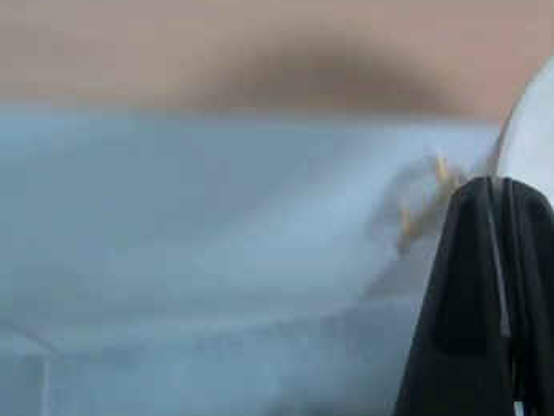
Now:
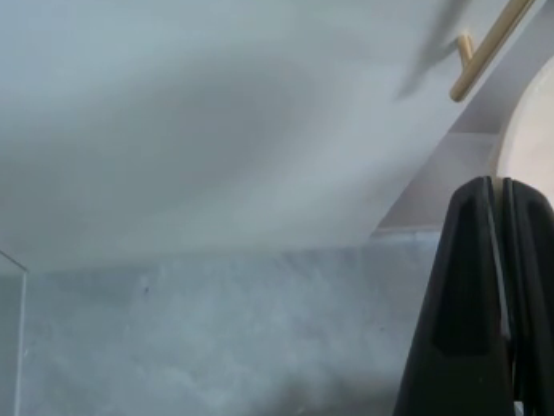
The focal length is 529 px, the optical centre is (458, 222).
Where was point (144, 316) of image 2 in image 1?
[151, 379]
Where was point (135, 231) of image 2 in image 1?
[148, 322]
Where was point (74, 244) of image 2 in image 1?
[97, 333]
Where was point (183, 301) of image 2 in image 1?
[184, 365]
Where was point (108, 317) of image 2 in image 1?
[118, 382]
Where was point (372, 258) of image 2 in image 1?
[352, 319]
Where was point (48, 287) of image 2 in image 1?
[67, 357]
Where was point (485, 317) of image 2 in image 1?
on the gripper
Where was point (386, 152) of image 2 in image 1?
[357, 263]
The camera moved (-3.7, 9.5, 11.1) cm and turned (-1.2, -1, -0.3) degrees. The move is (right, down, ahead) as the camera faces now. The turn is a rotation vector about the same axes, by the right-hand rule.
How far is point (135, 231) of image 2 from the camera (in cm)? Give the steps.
Match in image 1: (148, 322)
Lens distortion: small
With the camera's turn undone = (148, 322) rotated by (1.2, 1, 0.3) degrees = (161, 308)
Parallax in y = 308 − 231 = 77 px
Pixels from centre = 308 − 222 = 86 px
Depth = (focal length × move down − pixels from centre × move ahead) ÷ parallax = (529 × 9.5 − 86 × 11.1) ÷ 77 = (5025.5 − 954.6) ÷ 77 = 4070.9 ÷ 77 = 52.9 cm
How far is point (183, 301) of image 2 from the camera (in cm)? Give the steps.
Match in image 1: (184, 365)
Lens distortion: small
With the camera's turn undone = (184, 365) rotated by (1.2, 1, 0.3) degrees = (196, 351)
Parallax in y = 351 − 301 = 50 px
Pixels from centre = 351 − 222 = 129 px
Depth = (focal length × move down − pixels from centre × move ahead) ÷ parallax = (529 × 9.5 − 129 × 11.1) ÷ 50 = (5025.5 − 1431.9) ÷ 50 = 3593.6 ÷ 50 = 71.9 cm
